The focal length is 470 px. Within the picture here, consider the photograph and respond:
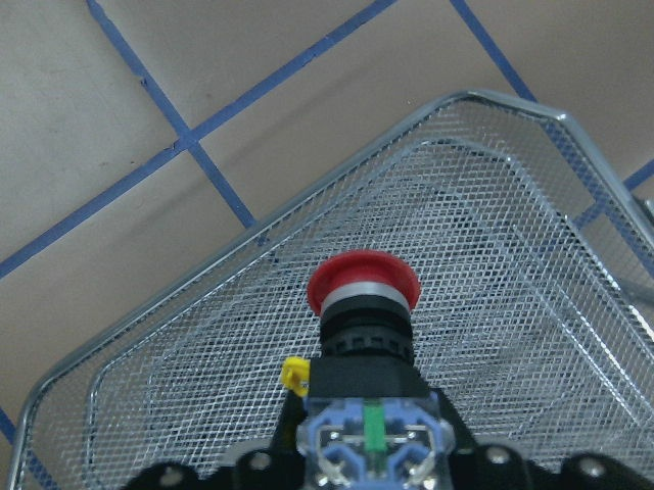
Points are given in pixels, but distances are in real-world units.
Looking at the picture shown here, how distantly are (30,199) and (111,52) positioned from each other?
13.0 cm

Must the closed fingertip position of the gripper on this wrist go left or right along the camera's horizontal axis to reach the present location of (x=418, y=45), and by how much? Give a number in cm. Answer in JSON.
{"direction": "right", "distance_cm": 5.7}

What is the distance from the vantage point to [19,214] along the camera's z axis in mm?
359

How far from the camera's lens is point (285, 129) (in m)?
0.368

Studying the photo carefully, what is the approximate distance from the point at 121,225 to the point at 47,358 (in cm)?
11.5

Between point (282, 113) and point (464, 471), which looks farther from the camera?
point (282, 113)

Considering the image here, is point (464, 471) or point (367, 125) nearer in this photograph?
point (464, 471)

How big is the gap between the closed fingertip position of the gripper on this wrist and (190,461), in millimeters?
235

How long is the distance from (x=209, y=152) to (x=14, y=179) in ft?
0.493

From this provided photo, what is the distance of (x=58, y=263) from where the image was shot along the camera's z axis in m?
0.359

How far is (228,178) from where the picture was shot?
0.365 metres

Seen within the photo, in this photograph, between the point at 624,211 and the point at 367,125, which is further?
the point at 367,125

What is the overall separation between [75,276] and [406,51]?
12.20 inches

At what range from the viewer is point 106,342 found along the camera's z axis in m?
0.209

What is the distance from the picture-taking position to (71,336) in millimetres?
357

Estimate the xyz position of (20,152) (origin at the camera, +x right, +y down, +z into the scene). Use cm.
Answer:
(-24.0, -6.9, 36.1)

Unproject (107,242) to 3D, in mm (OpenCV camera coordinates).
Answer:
(-172, 1, 361)

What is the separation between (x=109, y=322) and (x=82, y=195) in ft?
0.326

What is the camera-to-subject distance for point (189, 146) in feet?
1.198

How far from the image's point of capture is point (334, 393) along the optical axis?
12.4cm

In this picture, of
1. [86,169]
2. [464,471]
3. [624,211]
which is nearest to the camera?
[464,471]

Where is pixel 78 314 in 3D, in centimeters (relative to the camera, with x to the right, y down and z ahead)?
(-19.4, 5.6, 35.8)

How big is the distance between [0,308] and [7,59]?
0.631 ft

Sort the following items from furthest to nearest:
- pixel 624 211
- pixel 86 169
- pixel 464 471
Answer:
pixel 86 169
pixel 624 211
pixel 464 471

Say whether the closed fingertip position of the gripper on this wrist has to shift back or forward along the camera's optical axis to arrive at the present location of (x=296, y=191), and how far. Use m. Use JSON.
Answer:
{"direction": "forward", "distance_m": 0.207}

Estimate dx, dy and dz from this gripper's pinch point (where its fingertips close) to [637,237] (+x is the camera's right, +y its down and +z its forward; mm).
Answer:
(113, -62, 31)

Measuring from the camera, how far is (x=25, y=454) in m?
0.192
